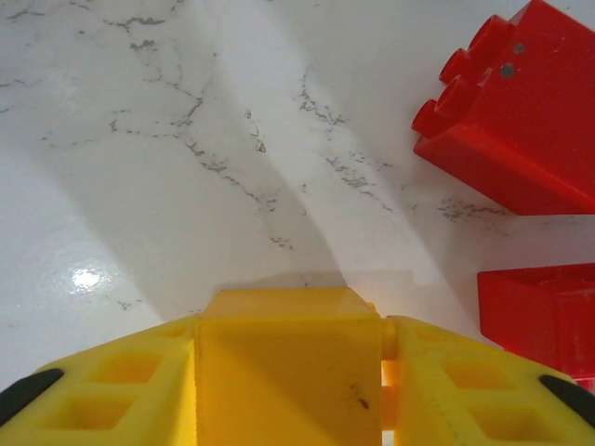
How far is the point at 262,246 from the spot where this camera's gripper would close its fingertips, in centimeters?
2.7

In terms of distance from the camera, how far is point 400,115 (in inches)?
4.19

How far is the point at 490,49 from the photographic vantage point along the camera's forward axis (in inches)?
3.15

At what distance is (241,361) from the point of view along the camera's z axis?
0.076 metres

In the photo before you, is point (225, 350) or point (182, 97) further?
point (182, 97)

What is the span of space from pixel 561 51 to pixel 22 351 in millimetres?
155

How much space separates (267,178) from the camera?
0.105m

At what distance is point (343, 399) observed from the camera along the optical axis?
0.077 m

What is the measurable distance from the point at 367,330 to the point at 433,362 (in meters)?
0.014

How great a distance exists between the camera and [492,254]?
0.353ft

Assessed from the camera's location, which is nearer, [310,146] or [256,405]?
[256,405]

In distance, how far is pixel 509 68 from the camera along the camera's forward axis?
0.248 ft

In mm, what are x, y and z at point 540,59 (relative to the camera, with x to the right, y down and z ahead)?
(51, -34, 76)

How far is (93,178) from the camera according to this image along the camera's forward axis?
0.340ft

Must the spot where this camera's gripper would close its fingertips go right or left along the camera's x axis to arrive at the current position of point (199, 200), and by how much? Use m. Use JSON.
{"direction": "left", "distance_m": 0.029}

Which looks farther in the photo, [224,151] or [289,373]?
[224,151]

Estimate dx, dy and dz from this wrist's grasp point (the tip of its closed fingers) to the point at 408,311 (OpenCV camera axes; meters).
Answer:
(0.032, -0.003, 0.012)

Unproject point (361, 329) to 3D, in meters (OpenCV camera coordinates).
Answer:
(0.014, 0.023, 0.077)

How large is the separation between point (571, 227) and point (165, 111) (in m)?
0.125

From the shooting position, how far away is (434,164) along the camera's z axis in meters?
0.107

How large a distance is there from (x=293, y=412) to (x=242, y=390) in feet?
0.038

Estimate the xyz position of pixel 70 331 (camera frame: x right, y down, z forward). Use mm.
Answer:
(-65, 32, 104)

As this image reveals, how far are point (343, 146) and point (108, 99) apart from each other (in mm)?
69

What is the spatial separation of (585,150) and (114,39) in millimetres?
122
